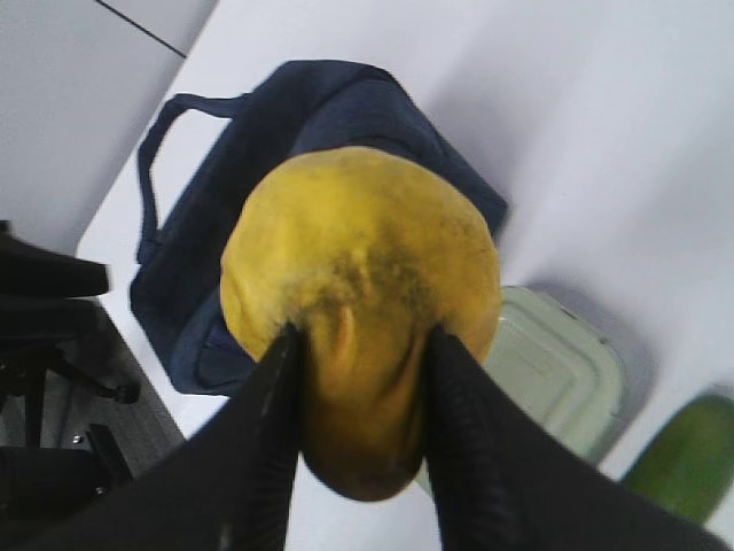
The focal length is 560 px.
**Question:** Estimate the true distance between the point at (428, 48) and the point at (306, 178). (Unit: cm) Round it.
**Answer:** Estimated: 45 centimetres.

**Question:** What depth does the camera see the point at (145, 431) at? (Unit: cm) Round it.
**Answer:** It's 170 centimetres away.

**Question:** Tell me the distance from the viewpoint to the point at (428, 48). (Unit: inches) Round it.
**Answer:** It's roughly 21 inches from the lens.

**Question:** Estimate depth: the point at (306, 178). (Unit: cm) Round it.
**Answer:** Close to 12 centimetres.

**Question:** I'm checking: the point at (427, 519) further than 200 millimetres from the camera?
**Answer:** yes

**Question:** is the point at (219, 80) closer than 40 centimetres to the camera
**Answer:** no

